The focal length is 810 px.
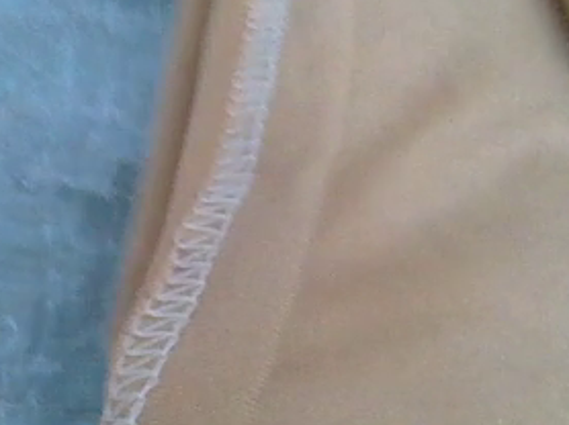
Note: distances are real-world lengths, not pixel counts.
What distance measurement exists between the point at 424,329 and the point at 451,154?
4.2cm

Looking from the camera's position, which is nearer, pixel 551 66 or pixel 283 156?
pixel 283 156

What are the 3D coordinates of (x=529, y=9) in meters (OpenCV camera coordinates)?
(0.057, -0.049, 0.205)

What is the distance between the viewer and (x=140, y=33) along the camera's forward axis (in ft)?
0.616

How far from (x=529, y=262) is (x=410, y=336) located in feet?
0.112

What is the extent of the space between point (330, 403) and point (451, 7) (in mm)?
98

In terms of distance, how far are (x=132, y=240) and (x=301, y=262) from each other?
0.039 m

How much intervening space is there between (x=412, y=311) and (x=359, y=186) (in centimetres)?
3.3

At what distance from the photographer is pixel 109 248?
0.187m

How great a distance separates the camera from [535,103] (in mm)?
205

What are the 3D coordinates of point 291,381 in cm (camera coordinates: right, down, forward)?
(0.1, 4.0, 19.1)

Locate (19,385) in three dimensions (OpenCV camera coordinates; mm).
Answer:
(-62, 41, 183)

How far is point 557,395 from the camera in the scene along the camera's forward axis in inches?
8.19

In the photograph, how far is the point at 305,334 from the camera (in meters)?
0.191

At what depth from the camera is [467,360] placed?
0.669 feet

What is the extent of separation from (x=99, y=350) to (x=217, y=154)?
86mm

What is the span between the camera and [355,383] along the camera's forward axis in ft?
0.646

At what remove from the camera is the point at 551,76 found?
0.678 feet

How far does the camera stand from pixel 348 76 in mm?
192
